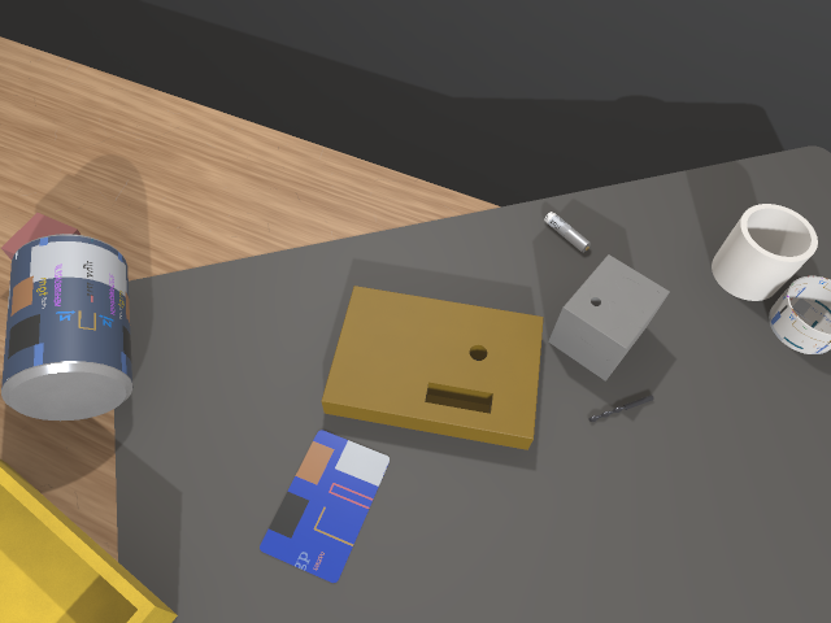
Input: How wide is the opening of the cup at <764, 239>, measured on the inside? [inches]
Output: roughly 1.8 inches
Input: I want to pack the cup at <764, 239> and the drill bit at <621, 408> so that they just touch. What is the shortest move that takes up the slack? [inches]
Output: roughly 4.9 inches
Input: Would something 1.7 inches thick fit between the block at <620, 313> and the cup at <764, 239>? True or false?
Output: true
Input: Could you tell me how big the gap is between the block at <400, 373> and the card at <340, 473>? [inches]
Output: roughly 0.5 inches
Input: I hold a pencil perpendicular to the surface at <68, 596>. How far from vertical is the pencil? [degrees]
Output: roughly 0 degrees
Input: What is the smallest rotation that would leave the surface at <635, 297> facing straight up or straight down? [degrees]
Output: roughly 0 degrees
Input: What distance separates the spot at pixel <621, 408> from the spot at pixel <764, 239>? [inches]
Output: roughly 7.8 inches
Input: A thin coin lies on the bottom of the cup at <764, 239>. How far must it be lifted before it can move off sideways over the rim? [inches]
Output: roughly 2.0 inches
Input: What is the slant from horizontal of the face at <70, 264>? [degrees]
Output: roughly 22 degrees
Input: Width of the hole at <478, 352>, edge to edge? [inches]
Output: roughly 0.5 inches
